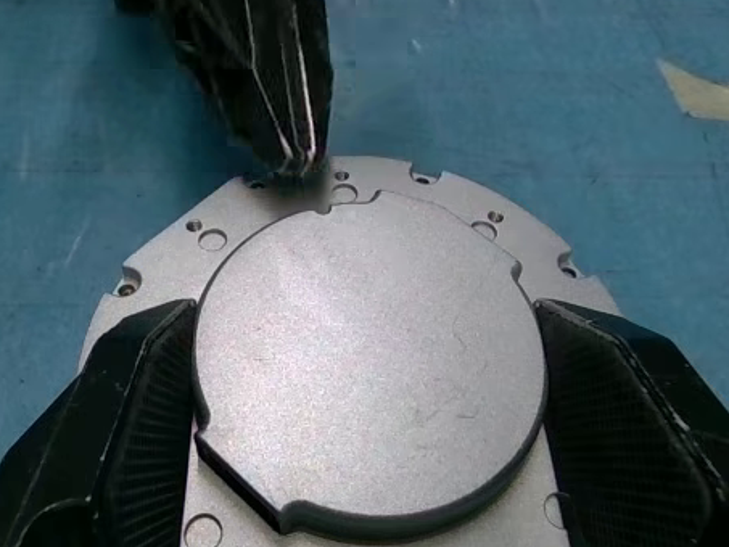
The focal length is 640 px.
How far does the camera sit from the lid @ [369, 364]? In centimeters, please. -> 9.3 centimeters
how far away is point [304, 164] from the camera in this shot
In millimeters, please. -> 111 millimeters
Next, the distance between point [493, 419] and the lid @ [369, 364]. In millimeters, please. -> 18 millimeters
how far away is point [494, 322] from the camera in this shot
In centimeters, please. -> 10.0 centimeters
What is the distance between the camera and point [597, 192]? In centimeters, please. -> 19.1 centimeters
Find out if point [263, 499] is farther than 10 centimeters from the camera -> No
